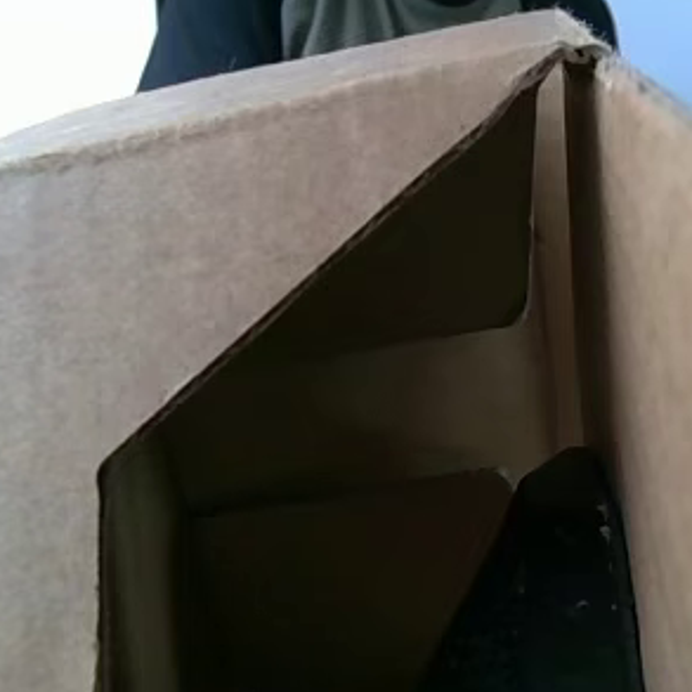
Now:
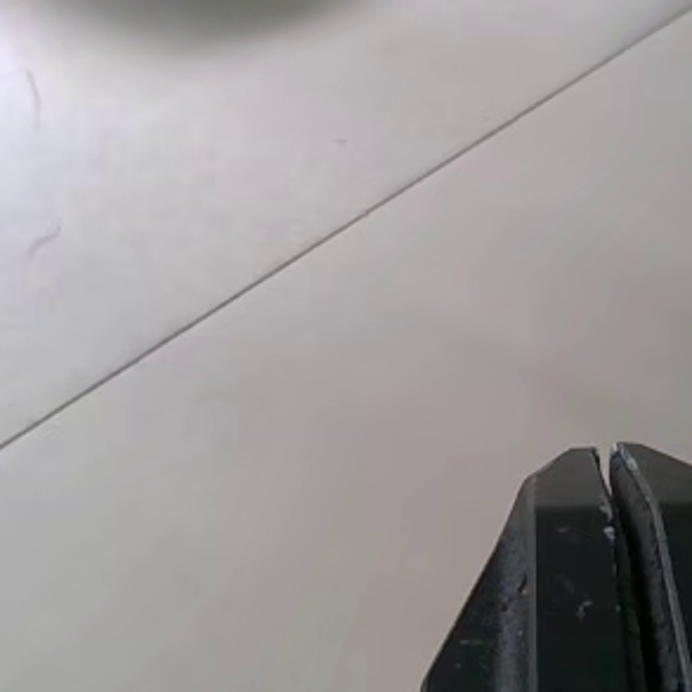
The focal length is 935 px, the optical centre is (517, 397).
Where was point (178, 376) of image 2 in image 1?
out of view
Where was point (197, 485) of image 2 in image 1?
out of view
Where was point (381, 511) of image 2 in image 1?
out of view
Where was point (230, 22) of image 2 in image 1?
out of view
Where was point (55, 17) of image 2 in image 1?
out of view
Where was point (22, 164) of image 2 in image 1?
out of view
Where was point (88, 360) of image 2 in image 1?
out of view
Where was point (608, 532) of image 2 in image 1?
on the gripper
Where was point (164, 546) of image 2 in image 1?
out of view
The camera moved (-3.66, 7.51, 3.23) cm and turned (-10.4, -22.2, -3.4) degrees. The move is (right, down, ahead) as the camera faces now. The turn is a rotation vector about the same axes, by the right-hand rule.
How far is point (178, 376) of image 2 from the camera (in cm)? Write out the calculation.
Match in image 1: out of view, so can't triangulate
Depth by eye ≈ 25.3 cm
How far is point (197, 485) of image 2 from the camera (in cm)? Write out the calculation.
Match in image 1: out of view, so can't triangulate
Depth by eye ≈ 22.8 cm
